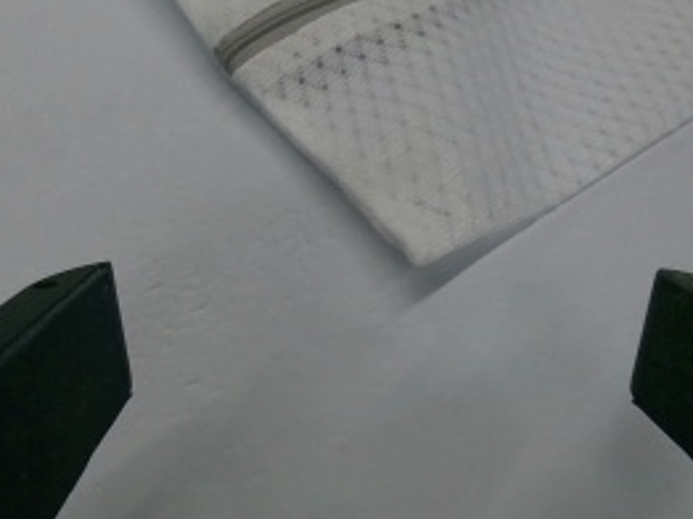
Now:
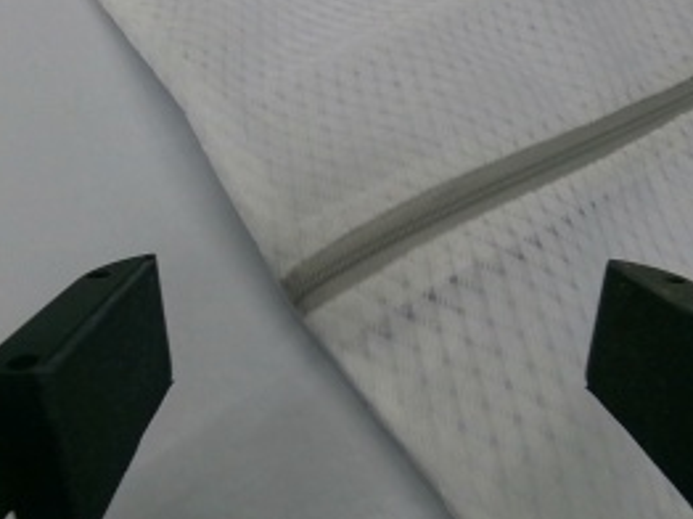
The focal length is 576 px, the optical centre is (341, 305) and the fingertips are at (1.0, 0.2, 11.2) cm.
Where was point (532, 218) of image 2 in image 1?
out of view
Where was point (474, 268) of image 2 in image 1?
[376, 28]
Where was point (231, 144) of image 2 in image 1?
out of view
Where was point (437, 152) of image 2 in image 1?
out of view
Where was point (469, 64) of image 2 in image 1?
out of view
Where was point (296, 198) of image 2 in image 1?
out of view
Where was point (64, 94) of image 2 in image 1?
out of view
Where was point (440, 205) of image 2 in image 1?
out of view
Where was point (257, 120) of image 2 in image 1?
out of view
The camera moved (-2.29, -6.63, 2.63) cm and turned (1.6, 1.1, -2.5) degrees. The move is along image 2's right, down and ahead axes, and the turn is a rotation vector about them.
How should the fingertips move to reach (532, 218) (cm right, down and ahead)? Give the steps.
In image 1: out of view, so can't triangulate
Depth ≈ 15.3 cm
Right of the camera = (x − centre x) × depth ÷ focal length = (532 − 341) × 15.3 ÷ 576 = 5.1 cm
Down from the camera = (y − centre y) × depth ÷ focal length = (218 − 305) × 15.3 ÷ 576 = -2.3 cm
Offset = (right, down, depth) − fingertips = (5.1, -2.3, 15.3) − (1.0, 0.2, 11.2) = (4.1, -2.5, 4.1) cm
Between the fingers? no
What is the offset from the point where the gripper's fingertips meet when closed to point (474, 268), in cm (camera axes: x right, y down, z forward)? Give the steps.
In image 1: (376, 28)
Lens distortion: small
Without the rotation = (376, 28) rotated by (-1.6, -1.1, 2.5) degrees = (376, 49)
Shift in y = 49 − 268 = -219 px
Pixels from centre = 49 − 305 = -256 px
Depth = (focal length × move down − pixels from centre × move ahead) ÷ shift = (576 × (-6.63) − (-256) × 2.63) ÷ (-219) = (-3818.88 − (-673.28)) ÷ (-219) = -3145.6 ÷ (-219) = 14.4 cm
Right of the camera = (x − centre x) × depth ÷ focal length = (474 − 341) × 14.4 ÷ 576 = 3.3 cm
Down from the camera = (y − centre y) × depth ÷ focal length = (268 − 305) × 14.4 ÷ 576 = -0.9 cm
Offset = (right, down, depth) − fingertips = (3.3, -0.9, 14.4) − (1.0, 0.2, 11.2) = (2.3, -1.1, 3.2) cm
Between the fingers? no
